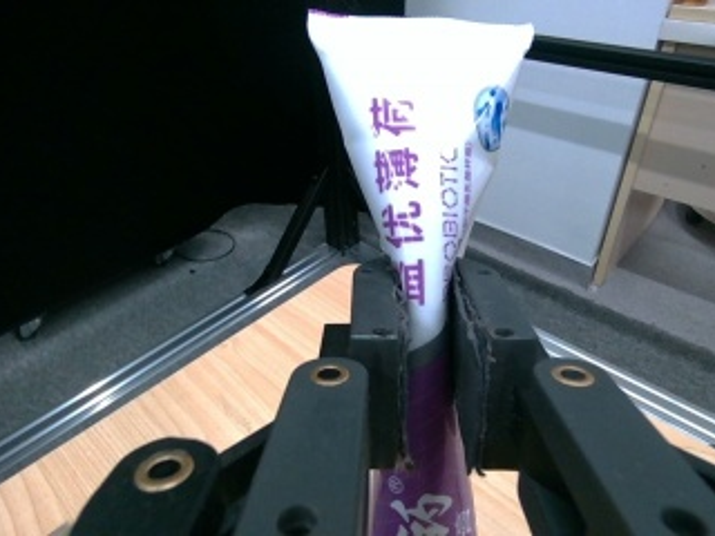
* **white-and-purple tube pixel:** (425, 190)
